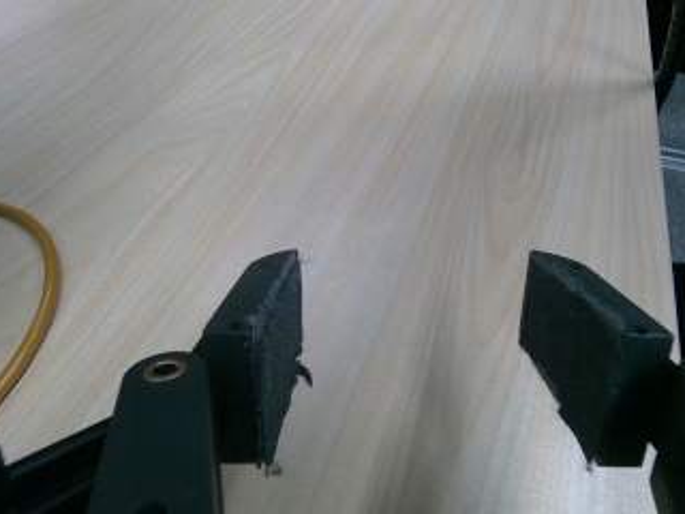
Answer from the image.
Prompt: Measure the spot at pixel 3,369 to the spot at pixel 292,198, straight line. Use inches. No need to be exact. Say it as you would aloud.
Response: five inches

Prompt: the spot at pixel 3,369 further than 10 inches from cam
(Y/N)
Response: N

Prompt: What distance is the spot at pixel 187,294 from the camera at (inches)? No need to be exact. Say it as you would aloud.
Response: eight inches

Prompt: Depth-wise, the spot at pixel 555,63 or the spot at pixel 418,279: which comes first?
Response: the spot at pixel 418,279

